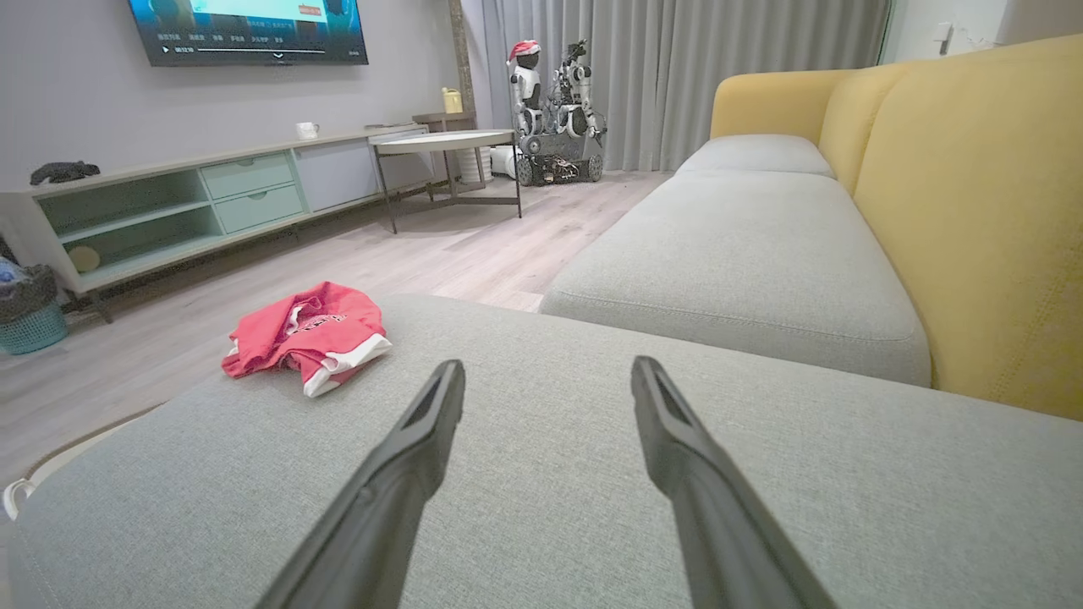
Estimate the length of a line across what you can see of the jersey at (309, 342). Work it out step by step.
Actual size ≈ 17.7 cm
Edges: (234, 378), (380, 310)
Apparent size = √((380 - 234)² + (378 - 310)²) = 161 px
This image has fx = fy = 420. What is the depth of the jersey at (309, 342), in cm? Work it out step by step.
Depth = focal length · actual size / apparent size = 420 · 17.7 / 161 = 46.2 cm
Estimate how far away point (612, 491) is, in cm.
28.0
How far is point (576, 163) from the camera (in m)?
3.332
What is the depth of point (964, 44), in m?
1.373
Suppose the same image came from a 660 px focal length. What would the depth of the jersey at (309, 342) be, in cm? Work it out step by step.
Depth = focal length · actual size / apparent size = 660 · 17.7 / 161 = 72.6 cm
